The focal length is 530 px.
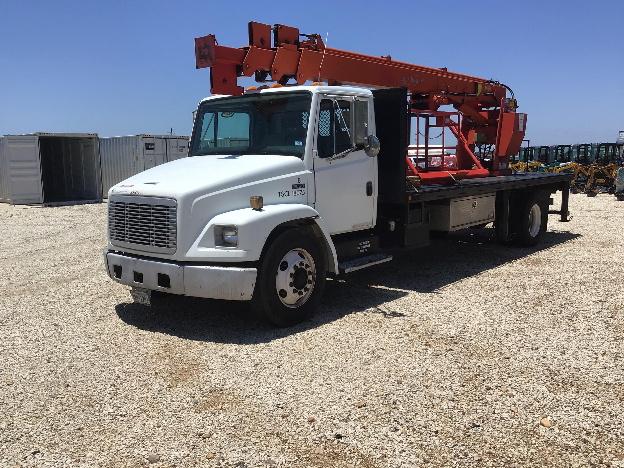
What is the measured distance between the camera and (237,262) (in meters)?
5.12

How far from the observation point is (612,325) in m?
5.62

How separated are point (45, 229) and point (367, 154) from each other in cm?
1126

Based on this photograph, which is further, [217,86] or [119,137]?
[119,137]

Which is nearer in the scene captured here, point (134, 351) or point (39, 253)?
point (134, 351)

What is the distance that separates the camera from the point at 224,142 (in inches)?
251

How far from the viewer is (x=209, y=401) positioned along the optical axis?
4.02 meters

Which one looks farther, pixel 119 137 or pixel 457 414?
pixel 119 137

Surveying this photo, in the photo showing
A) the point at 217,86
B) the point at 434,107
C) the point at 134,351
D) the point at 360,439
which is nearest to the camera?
the point at 360,439

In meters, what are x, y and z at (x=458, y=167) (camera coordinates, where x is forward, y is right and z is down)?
(11.09, 3.07, -1.40)

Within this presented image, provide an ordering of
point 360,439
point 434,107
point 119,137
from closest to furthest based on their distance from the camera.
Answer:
point 360,439
point 434,107
point 119,137

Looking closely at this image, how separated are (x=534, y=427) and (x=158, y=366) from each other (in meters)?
3.09

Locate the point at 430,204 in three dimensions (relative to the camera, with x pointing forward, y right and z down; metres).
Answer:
(7.88, 1.76, -0.43)

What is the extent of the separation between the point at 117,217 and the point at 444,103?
6.46m

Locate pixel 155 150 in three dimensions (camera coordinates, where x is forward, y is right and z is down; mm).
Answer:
(22109, -6508, -3471)

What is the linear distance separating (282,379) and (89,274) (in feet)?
17.5

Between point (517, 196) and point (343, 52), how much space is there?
191 inches

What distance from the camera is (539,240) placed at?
11.2 m

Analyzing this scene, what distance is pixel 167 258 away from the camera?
5.23 m

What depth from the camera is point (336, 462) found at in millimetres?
3232

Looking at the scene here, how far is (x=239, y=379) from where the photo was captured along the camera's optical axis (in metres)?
4.40

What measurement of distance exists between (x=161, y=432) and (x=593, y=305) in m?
5.24

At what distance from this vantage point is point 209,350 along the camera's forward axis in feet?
16.6
